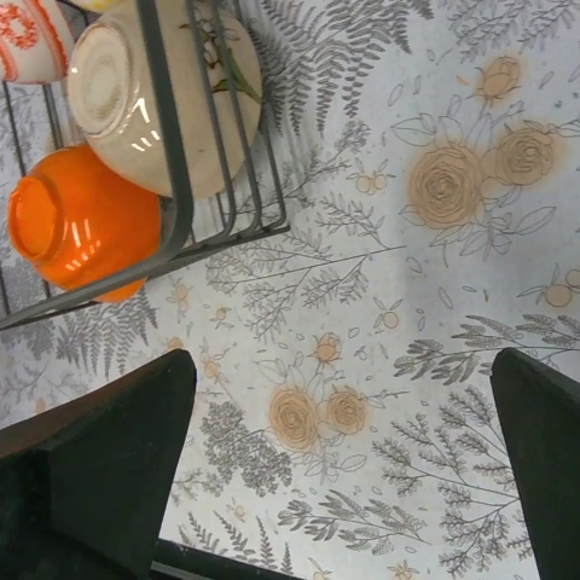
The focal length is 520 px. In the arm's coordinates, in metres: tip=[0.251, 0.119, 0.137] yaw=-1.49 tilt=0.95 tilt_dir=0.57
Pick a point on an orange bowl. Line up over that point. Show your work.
Orange bowl: pixel (82, 216)
Going straight down, the gripper lands at: (494, 316)
Gap right in the image ≈ -0.236 m
Gap up in the image ≈ 0.057 m
Image right, in the arm's axes = (cos(yaw), sin(yaw)) = (cos(-1.49), sin(-1.49)) = (0.081, -0.997)
Image up, in the arm's axes = (-sin(yaw), cos(yaw)) = (0.997, 0.081)
Move = gap right · image right + gap up · image up = -0.236 · (0.081, -0.997) + 0.057 · (0.997, 0.081) = (0.038, 0.240) m
New position = tip + move = (0.251, 0.119) + (0.038, 0.240) = (0.289, 0.359) m
Distance to move = √(0.038² + 0.240²) = 0.243 m
Lined up before the move (within 0.02 m)? 0.243 ≥ 0.02, so no
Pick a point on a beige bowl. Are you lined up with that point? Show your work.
Beige bowl: pixel (108, 79)
Going straight down, the gripper lands at: (494, 316)
Gap right in the image ≈ -0.177 m
Gap up in the image ≈ 0.125 m
Image right, in the arm's axes = (cos(yaw), sin(yaw)) = (cos(-1.49), sin(-1.49)) = (0.081, -0.997)
Image up, in the arm's axes = (-sin(yaw), cos(yaw)) = (0.997, 0.081)
Move = gap right · image right + gap up · image up = -0.177 · (0.081, -0.997) + 0.125 · (0.997, 0.081) = (0.110, 0.187) m
New position = tip + move = (0.251, 0.119) + (0.110, 0.187) = (0.361, 0.306) m
Distance to move = √(0.110² + 0.187²) = 0.217 m
Lined up (within 0.02 m)? 0.217 ≥ 0.02, so no
